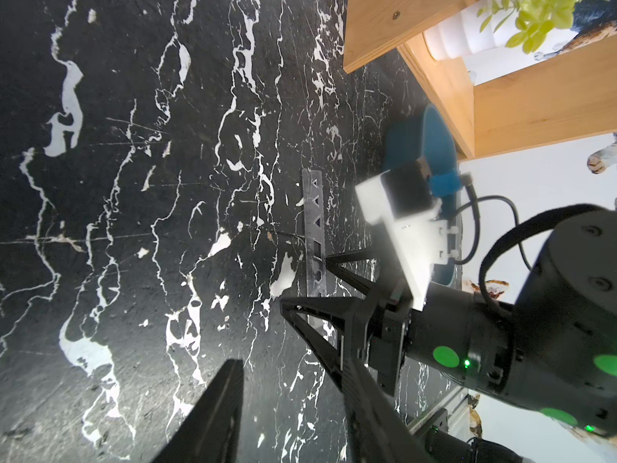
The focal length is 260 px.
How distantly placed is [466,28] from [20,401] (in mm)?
467

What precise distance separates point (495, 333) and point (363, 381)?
0.510 ft

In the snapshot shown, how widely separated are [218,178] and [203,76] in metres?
0.073

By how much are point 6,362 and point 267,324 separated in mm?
158

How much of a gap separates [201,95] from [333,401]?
0.318 metres

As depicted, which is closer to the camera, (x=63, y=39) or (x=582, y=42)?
(x=63, y=39)

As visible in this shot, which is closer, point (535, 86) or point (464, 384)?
point (464, 384)

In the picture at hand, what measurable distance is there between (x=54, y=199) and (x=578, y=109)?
672 millimetres

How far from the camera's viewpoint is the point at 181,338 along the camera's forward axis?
17.7cm

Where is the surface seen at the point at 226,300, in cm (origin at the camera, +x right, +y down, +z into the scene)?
(-6.6, 5.1, 20.3)

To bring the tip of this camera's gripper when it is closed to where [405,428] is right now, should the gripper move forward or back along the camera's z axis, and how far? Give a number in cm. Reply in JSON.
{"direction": "back", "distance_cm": 3.3}

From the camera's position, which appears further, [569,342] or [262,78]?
[262,78]

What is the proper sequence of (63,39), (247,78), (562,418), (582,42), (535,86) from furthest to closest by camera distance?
1. (582,42)
2. (535,86)
3. (247,78)
4. (562,418)
5. (63,39)

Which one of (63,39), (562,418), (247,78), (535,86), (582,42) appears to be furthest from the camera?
(582,42)

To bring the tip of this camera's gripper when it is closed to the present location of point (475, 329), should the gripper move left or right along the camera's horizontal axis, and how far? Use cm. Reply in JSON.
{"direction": "right", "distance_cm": 12.2}

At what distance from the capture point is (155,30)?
0.550 feet

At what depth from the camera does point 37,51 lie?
12.5cm

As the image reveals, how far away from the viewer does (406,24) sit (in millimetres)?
278

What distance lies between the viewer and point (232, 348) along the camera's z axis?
206mm

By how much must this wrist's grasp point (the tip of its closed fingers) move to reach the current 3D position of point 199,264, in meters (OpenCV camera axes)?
(-0.076, -0.026, 0.091)

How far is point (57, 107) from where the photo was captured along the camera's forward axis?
5.14 inches

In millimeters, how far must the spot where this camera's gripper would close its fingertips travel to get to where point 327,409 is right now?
238

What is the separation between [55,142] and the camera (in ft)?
0.427

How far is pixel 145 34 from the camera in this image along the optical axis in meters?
0.163

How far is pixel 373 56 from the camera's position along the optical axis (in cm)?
31.2

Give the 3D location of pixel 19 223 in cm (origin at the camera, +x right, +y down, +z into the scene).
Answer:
(-14.4, -0.3, 12.0)

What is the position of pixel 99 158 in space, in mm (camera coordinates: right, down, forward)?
(-122, -40, 144)
